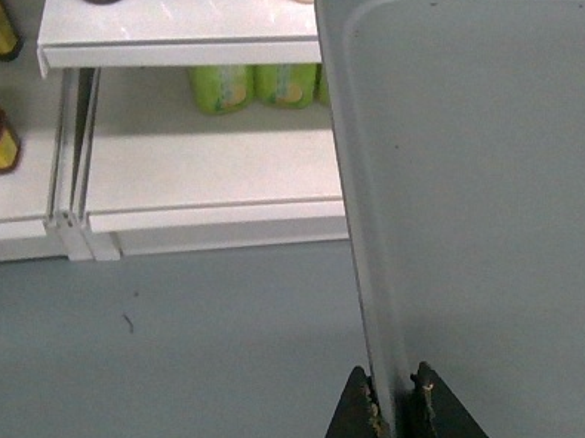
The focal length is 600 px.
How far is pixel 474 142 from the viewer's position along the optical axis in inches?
5.42

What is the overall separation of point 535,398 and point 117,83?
3.424ft

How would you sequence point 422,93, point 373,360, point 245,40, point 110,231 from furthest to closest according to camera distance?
point 110,231
point 245,40
point 422,93
point 373,360

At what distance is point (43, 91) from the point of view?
1041mm

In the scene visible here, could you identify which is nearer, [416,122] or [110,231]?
[416,122]

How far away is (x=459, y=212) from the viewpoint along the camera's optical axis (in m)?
0.126

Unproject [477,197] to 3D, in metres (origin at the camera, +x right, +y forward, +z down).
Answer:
(0.040, 0.128, -0.005)

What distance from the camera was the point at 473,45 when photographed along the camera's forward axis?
15.7cm

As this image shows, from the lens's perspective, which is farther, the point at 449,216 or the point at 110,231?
the point at 110,231

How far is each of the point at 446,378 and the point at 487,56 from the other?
9.2 cm

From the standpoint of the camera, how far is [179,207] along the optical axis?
91.8 cm

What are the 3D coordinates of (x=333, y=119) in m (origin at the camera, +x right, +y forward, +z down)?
(0.010, 0.139, -0.023)

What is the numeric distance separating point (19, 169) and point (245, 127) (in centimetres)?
35.1

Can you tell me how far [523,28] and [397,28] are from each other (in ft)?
0.117

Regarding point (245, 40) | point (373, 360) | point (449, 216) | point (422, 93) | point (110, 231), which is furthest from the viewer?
point (110, 231)

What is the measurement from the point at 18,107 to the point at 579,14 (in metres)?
1.011

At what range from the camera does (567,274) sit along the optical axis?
0.117m

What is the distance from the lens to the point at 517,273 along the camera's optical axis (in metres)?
0.117

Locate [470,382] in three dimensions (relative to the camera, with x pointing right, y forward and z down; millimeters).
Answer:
(31, 102, 29)

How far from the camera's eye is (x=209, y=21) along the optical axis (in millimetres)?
751

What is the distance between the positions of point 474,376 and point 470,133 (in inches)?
2.41

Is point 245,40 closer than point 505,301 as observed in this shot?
No

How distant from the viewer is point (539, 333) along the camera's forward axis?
0.109 metres
